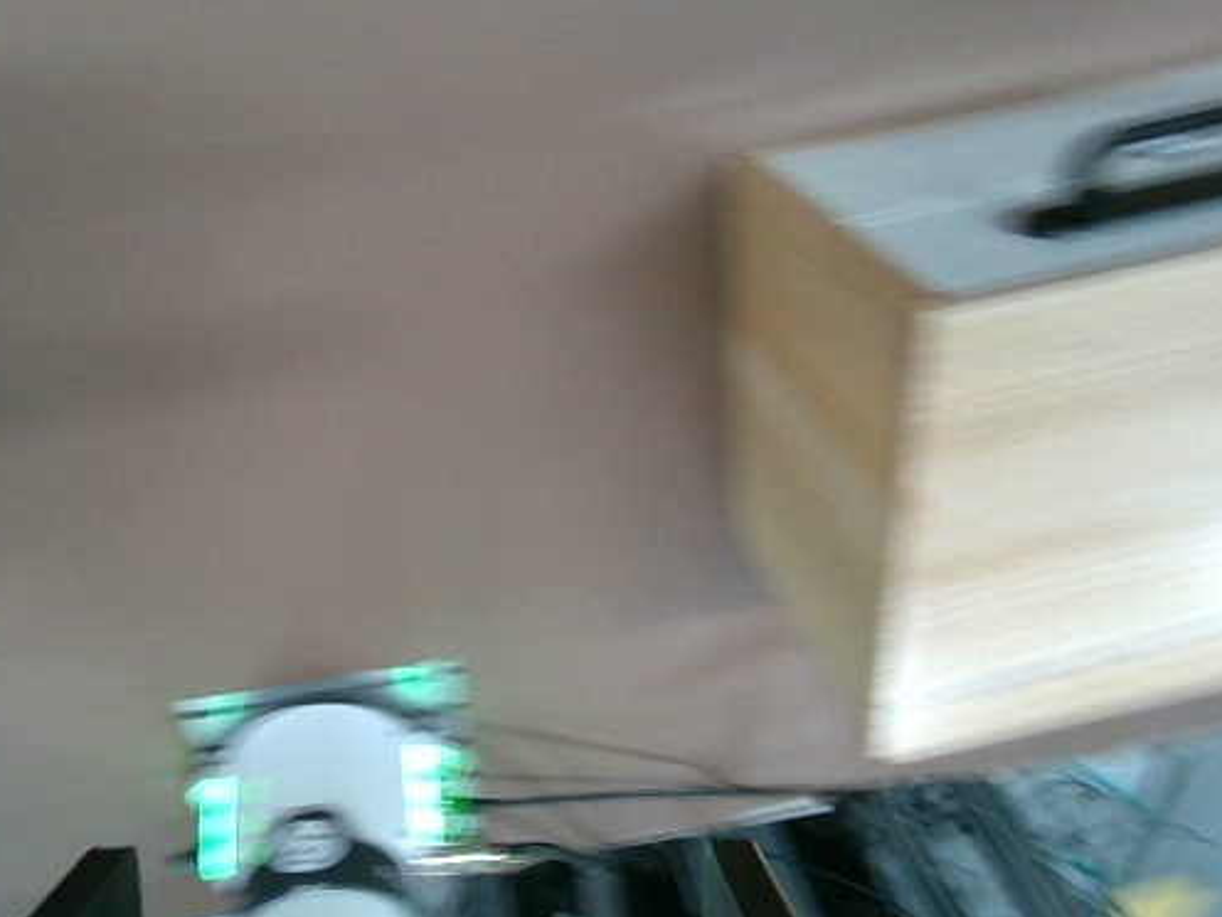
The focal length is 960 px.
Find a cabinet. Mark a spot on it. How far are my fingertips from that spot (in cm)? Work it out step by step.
Where the fingertips would meet: pixel (428, 859), depth ≈ 16.4 cm
Cabinet: pixel (1021, 437), depth ≈ 37.5 cm
Forward = object depth - fingertip depth = 37.5 - 16.4 = 21.1 cm
Right of the fingertips ≈ 22.1 cm
Down from the fingertips ≈ -8.6 cm
Straight-line distance = √(forward² + right² + down²) = √(21.1² + 22.1² + (-8.6)²) = 31.7 cm
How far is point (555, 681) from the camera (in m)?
0.717
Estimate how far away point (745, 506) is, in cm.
60.5
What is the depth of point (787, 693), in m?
0.769
